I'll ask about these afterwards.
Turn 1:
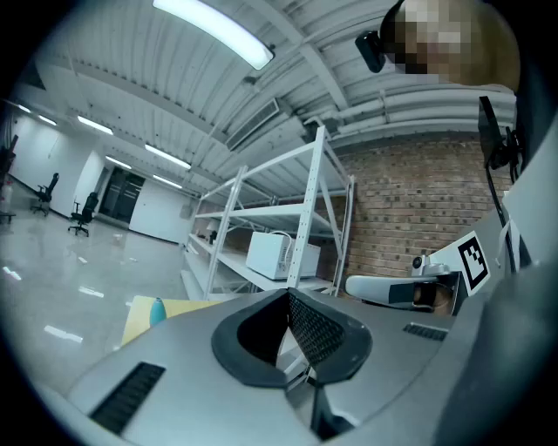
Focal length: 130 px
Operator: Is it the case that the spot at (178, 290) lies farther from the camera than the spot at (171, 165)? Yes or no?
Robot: No.
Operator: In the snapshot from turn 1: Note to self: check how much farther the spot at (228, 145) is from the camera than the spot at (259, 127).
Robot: 43 centimetres.
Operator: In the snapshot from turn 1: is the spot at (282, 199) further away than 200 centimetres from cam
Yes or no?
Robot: No.
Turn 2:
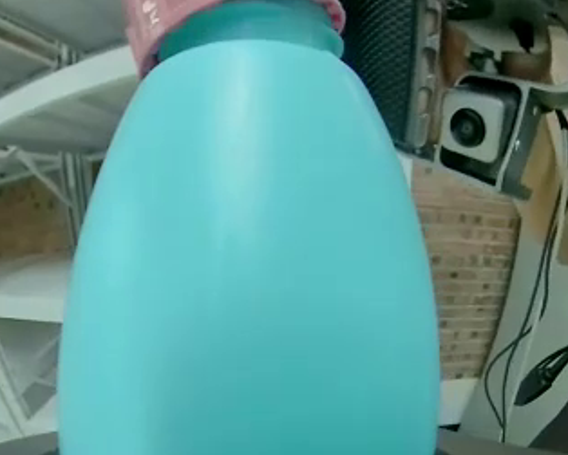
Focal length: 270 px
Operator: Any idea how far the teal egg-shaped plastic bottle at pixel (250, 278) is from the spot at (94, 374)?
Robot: 4 centimetres.
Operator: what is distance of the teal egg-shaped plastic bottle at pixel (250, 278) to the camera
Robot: 5 centimetres.
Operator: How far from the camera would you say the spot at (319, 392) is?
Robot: 5 centimetres.
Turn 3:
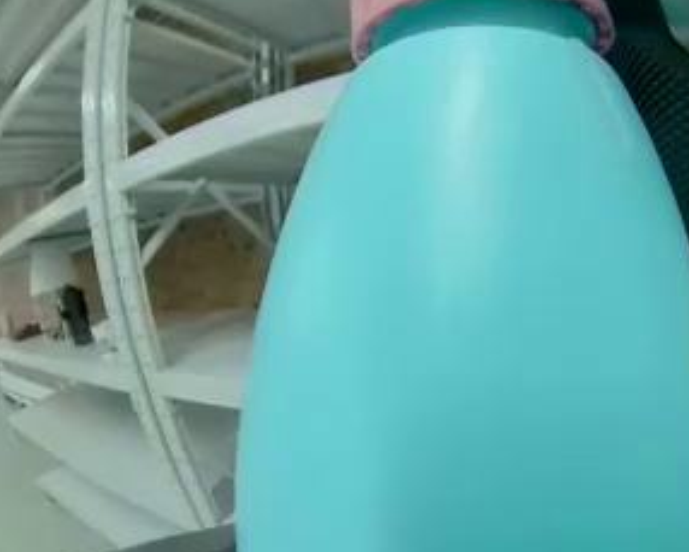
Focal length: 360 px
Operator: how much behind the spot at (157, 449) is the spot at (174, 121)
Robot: 73 centimetres.
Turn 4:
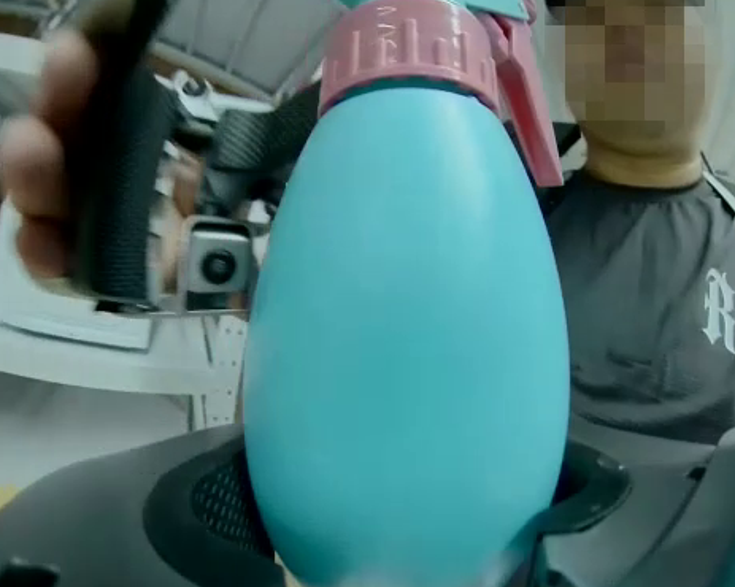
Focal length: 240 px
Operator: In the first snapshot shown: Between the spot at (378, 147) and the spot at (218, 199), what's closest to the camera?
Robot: The spot at (378, 147).
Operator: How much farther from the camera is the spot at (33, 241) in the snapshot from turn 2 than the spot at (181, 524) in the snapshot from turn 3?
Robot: 18 centimetres.
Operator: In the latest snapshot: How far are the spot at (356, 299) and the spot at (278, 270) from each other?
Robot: 3 centimetres.
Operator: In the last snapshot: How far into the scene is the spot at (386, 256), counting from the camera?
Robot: 5 centimetres.
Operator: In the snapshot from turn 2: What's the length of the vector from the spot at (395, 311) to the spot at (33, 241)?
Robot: 160 centimetres.
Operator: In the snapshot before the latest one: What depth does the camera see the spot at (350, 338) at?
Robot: 5 centimetres.
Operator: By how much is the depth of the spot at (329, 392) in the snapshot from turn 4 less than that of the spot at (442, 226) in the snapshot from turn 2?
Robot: 103 centimetres.
